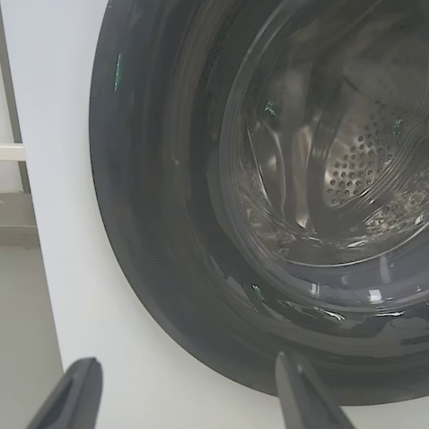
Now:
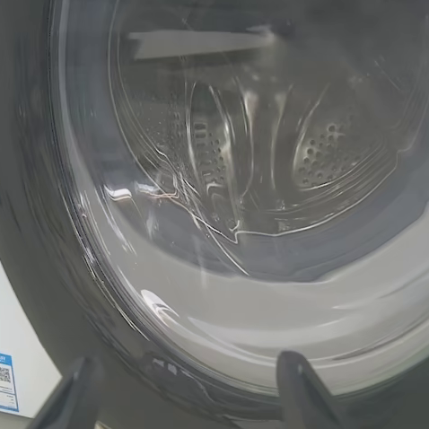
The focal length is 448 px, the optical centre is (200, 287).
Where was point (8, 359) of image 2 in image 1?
out of view
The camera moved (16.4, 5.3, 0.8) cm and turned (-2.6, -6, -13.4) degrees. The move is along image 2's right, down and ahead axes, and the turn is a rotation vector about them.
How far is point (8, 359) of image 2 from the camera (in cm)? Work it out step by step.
Same point in image 1: out of view, so can't triangulate
Estimated depth ≈ 51.8 cm
